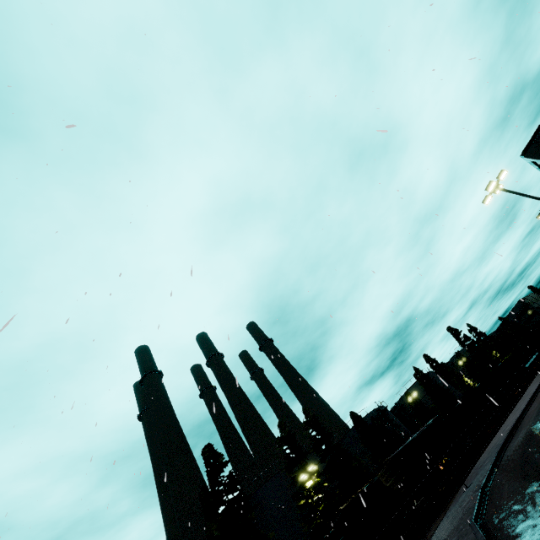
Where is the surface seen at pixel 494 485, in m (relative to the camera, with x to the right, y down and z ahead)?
(13.78, 13.21, 16.55)

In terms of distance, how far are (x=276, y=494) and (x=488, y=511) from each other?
28140 millimetres

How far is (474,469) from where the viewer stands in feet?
80.7

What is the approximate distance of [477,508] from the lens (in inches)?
580

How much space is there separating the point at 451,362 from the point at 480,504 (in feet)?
234

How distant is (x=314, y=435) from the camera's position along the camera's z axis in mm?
38156

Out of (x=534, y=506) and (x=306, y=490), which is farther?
(x=306, y=490)

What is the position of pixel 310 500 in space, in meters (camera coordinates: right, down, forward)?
(4.41, 24.85, 29.08)

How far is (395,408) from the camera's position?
6203cm

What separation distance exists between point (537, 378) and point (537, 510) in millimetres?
43046

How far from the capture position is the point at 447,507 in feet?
74.8

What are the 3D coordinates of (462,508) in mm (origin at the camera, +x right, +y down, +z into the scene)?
(12463, 15408, 17453)

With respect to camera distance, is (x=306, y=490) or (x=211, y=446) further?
(x=211, y=446)

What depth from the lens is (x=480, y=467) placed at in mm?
22812

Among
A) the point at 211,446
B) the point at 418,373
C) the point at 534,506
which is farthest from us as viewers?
the point at 418,373

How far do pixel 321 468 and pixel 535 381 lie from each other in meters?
32.5

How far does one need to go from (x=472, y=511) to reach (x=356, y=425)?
3270 centimetres

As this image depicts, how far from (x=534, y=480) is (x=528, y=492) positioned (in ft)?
2.68

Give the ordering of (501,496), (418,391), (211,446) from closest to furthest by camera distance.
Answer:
1. (501,496)
2. (211,446)
3. (418,391)

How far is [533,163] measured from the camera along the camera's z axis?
51.2 feet

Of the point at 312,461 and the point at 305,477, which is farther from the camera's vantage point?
the point at 312,461

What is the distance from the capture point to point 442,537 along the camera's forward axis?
1609cm

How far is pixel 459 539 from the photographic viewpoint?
1302 centimetres
